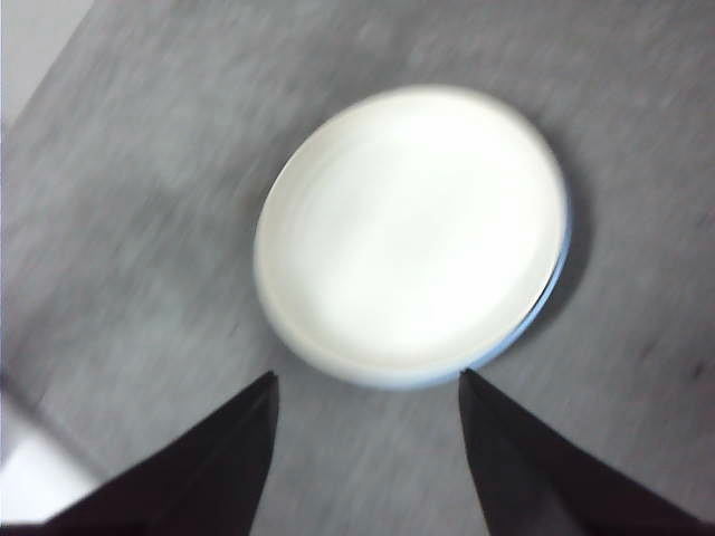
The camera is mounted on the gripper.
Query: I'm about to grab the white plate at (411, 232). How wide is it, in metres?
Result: Best guess: 0.217 metres.
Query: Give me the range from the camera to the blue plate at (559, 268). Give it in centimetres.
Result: It's roughly 27.4 centimetres from the lens.
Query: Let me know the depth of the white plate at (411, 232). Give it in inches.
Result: About 13.5 inches.
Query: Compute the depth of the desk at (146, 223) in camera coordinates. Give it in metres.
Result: That's 0.468 metres.
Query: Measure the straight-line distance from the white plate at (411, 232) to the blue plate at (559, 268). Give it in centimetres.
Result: Just about 10.4 centimetres.
